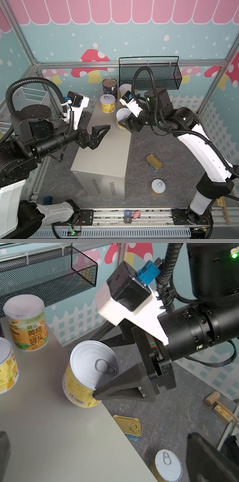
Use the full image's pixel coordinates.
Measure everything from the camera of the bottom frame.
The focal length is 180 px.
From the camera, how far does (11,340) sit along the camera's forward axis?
1.227 feet

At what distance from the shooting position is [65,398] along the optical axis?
312 mm

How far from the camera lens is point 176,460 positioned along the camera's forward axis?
0.575 meters

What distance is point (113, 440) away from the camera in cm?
28.4

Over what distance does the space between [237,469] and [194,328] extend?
0.532 ft

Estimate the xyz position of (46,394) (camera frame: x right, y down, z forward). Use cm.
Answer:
(-13.0, 5.1, 31.0)

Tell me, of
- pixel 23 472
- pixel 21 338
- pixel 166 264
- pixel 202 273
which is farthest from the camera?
pixel 21 338

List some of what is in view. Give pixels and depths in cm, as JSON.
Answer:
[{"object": "tilted yellow can", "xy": [80, 385], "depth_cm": 23.7}]

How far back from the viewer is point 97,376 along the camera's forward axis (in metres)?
0.249

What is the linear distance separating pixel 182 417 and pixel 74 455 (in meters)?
0.564

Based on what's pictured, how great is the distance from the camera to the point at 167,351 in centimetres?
20.6

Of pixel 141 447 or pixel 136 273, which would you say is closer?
pixel 136 273

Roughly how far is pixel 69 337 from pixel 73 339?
2.4cm

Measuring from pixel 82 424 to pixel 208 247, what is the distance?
264mm

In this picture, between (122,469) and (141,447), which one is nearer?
(122,469)

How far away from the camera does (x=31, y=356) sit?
1.168ft

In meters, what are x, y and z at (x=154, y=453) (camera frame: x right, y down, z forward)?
(0.105, 0.270, 0.637)

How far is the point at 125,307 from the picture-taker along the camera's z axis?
16.9 centimetres
